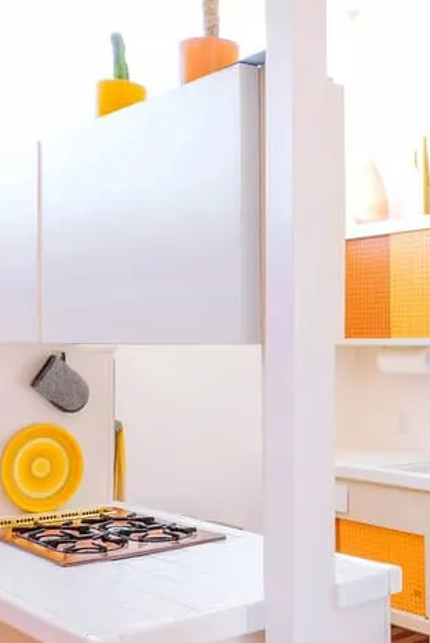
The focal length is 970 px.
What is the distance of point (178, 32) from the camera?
12.9ft

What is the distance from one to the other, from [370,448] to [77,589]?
2.57 m

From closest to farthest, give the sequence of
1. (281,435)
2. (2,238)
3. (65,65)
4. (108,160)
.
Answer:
1. (281,435)
2. (108,160)
3. (2,238)
4. (65,65)

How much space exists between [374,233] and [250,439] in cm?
101

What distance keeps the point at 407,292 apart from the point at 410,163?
0.70 meters

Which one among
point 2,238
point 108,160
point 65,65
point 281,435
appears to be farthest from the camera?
point 65,65

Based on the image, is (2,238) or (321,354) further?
(2,238)

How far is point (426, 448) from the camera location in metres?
4.13

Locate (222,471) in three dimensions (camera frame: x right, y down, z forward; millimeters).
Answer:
(31, 602, 3852)

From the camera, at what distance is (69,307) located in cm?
246

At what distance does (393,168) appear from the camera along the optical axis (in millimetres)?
4320

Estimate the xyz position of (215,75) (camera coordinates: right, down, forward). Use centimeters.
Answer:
(0, -49, 193)

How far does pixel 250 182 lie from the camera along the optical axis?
187 cm

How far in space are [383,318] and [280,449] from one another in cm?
232

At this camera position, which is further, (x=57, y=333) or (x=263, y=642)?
(x=57, y=333)

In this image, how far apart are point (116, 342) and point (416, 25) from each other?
2575mm

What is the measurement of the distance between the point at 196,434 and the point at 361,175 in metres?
1.42

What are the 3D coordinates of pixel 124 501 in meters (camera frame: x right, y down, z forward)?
(-0.32, 0.65, 3.47)

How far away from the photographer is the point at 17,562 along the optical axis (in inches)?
90.1

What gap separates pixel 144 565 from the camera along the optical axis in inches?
88.4

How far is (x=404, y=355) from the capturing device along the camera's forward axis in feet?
13.2

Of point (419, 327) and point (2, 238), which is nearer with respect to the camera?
point (2, 238)

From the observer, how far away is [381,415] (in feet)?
14.3
